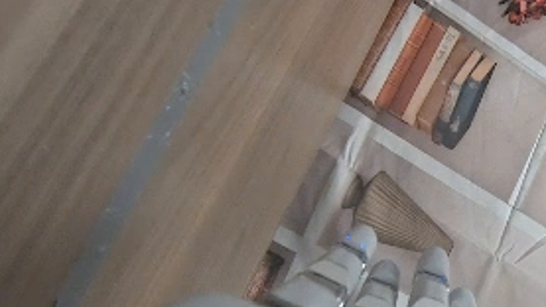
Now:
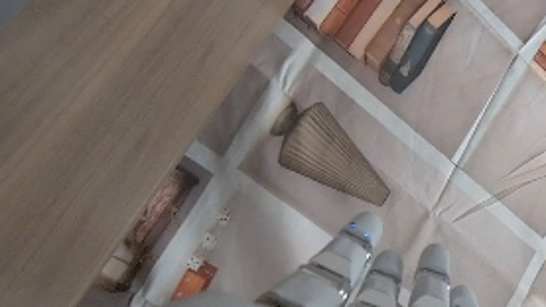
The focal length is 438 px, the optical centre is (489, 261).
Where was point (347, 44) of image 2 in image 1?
[400, 113]
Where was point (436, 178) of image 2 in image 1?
[495, 222]
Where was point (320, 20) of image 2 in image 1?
[374, 96]
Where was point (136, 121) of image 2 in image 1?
[237, 223]
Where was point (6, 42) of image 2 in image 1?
[149, 191]
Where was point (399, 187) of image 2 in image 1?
[461, 237]
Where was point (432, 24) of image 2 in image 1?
[475, 79]
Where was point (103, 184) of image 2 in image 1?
[213, 282]
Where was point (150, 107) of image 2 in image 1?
[246, 209]
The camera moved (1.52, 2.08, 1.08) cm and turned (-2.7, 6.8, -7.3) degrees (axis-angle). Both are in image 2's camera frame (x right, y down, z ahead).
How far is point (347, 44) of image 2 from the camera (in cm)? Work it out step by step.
Same point in image 1: (400, 113)
Lens distortion: small, but non-square pixels can throw off triangulation
Depth ≈ 49.2 cm
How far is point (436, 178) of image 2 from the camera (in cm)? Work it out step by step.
Same point in image 1: (495, 222)
Lens distortion: small, but non-square pixels can throw off triangulation
Depth ≈ 53.3 cm
